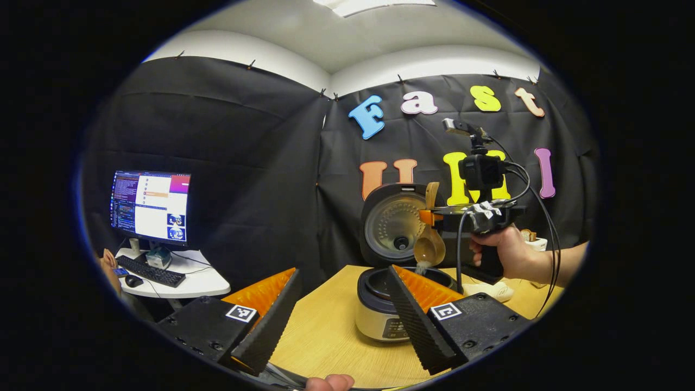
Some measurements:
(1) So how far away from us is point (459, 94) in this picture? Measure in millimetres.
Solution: 667 mm.
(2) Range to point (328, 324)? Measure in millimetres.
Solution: 323 mm.
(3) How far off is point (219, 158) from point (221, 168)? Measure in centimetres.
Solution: 5.5 cm.
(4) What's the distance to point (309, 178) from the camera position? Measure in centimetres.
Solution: 103.5 cm.
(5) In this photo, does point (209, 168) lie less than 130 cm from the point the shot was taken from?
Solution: Yes.
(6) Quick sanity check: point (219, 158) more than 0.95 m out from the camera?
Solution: No.
